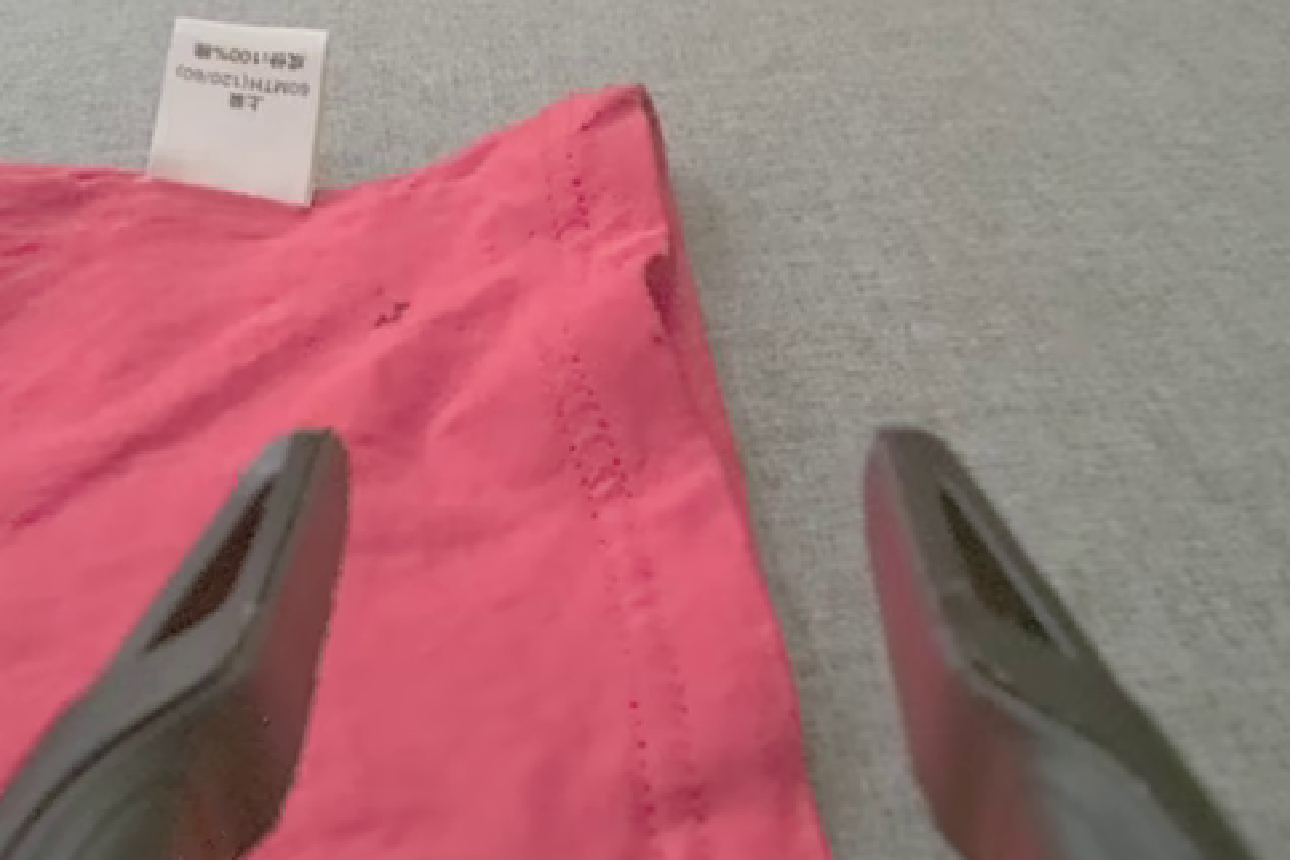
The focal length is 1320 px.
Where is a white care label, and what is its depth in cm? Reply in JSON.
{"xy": [247, 70], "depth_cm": 22.0}
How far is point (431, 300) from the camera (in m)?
0.20
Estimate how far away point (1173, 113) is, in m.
0.23
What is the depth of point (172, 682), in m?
0.08
